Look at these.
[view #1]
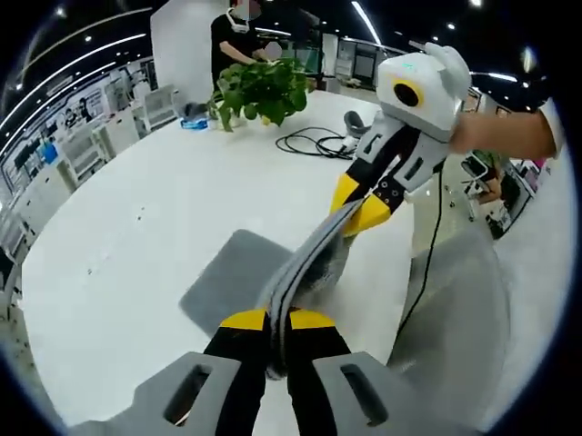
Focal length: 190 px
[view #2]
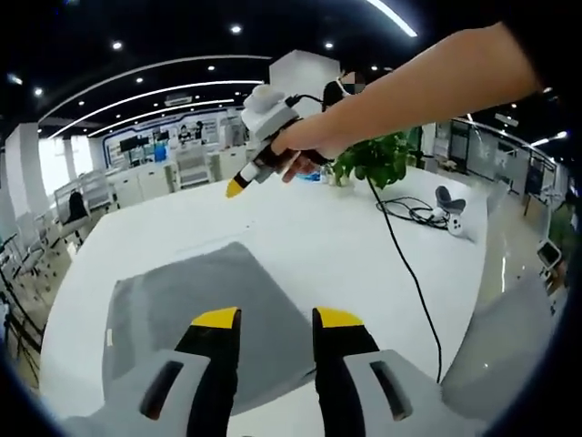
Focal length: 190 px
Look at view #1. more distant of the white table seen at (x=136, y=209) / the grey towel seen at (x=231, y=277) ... white table
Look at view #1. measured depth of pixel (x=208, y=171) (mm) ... 509
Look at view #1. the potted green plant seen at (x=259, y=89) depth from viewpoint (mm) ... 506
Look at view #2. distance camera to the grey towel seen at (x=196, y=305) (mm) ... 301
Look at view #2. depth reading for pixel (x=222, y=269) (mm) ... 392
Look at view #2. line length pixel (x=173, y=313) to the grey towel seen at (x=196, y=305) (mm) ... 48
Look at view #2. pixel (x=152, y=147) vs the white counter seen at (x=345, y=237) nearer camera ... white counter seen at (x=345, y=237)
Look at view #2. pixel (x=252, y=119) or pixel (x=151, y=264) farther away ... pixel (x=151, y=264)
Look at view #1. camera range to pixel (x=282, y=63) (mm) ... 476
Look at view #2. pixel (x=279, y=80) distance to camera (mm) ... 3134
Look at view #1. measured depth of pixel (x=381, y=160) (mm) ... 168
